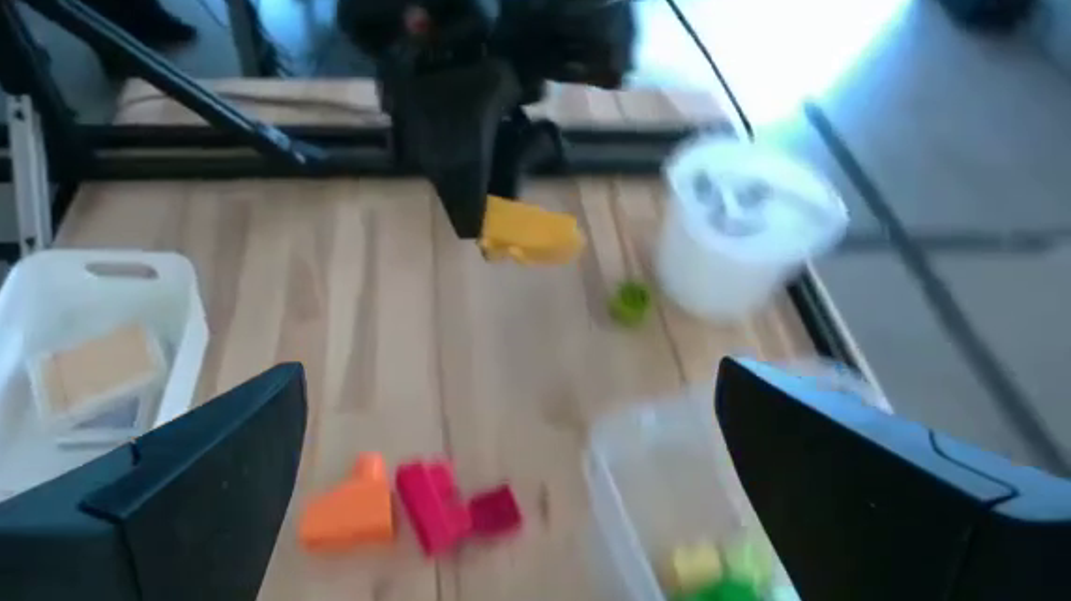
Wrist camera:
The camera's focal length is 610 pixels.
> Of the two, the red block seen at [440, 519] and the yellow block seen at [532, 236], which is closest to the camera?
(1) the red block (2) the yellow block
2
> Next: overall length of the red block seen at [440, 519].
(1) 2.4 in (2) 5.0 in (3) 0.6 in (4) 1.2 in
1
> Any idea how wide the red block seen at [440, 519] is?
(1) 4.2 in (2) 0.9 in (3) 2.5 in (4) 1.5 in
4
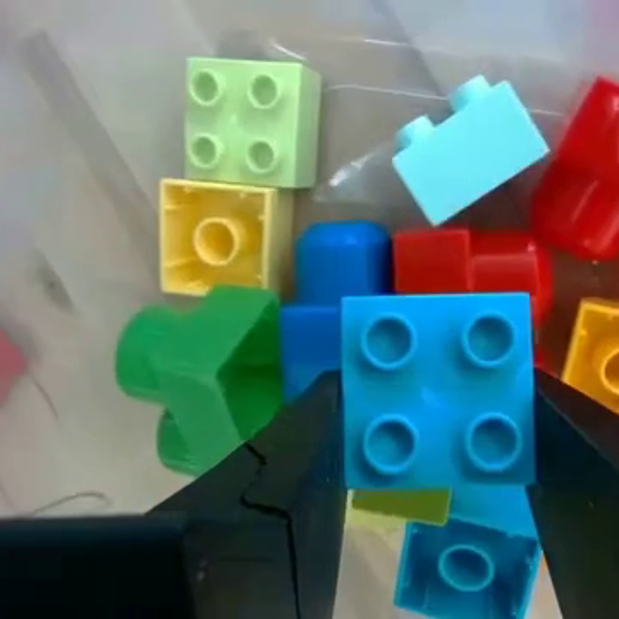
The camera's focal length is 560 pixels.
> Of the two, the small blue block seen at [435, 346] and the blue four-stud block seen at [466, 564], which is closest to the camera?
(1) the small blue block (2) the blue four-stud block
1
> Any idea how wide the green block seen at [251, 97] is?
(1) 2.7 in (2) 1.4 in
2
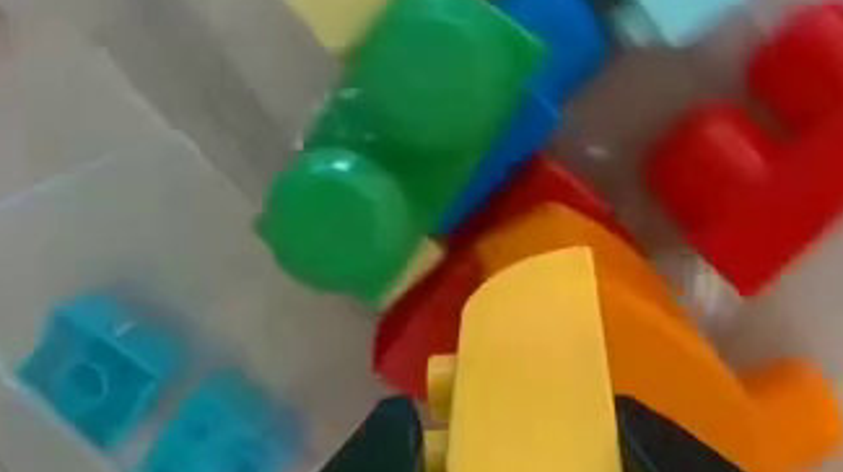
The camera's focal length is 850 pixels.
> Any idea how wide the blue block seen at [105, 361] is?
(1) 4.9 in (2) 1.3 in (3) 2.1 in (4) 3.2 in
2
